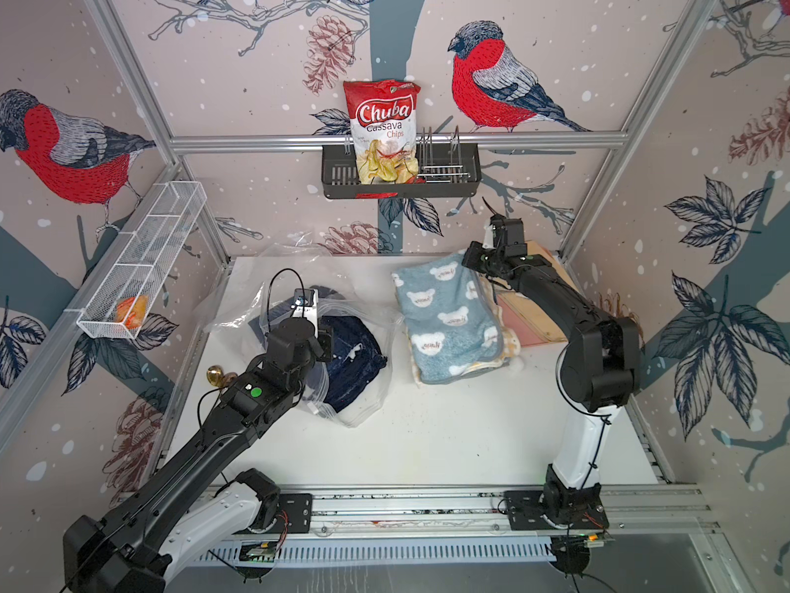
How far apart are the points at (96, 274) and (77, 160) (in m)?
0.222
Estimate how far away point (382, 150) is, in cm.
84.8
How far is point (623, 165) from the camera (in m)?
0.982
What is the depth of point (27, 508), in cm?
58.5
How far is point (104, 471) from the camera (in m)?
0.740
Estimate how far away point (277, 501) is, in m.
0.674
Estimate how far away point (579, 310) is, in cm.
57.6
